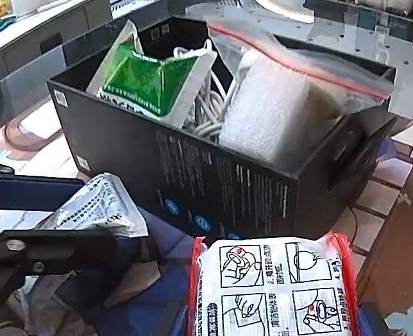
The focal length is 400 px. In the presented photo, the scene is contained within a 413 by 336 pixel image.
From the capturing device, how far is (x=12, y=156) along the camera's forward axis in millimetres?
307

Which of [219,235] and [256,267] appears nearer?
[256,267]

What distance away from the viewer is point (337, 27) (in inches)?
20.10

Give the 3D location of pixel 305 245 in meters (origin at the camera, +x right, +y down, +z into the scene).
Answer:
(0.030, 0.024, 0.116)

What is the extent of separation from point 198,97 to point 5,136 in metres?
0.22

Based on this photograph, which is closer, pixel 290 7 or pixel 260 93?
pixel 260 93

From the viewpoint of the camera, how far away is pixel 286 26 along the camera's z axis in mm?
509

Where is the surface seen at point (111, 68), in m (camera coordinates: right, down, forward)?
(-0.060, -0.062, 0.233)

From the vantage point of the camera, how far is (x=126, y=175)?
22.8 cm

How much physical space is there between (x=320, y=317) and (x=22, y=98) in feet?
1.32

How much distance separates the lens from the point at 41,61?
47.7 centimetres

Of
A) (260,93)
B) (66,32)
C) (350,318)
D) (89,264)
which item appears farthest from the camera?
(66,32)

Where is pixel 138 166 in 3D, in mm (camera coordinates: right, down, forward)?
(-37, -1, 212)

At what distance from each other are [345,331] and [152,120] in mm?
123

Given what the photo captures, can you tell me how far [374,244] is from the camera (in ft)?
0.66

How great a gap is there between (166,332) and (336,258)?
5.5cm

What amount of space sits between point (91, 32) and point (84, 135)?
14.26 inches

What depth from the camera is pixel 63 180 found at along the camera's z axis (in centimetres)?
20.4

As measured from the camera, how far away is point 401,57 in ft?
1.43

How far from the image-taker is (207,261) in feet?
0.38

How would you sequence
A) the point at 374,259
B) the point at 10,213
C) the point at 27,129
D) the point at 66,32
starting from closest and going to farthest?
the point at 374,259 → the point at 10,213 → the point at 27,129 → the point at 66,32

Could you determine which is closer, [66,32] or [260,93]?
[260,93]

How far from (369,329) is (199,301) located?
0.05 meters
